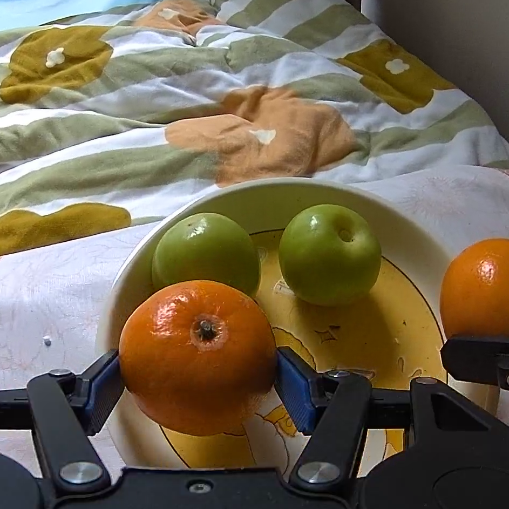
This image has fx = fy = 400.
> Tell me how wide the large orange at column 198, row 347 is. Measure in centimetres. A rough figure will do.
~5 cm.
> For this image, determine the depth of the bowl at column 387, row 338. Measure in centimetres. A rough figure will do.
~20 cm.
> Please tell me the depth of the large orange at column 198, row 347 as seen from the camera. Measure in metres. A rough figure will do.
~0.12 m.
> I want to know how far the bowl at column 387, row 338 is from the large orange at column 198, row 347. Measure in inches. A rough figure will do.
~5 in.
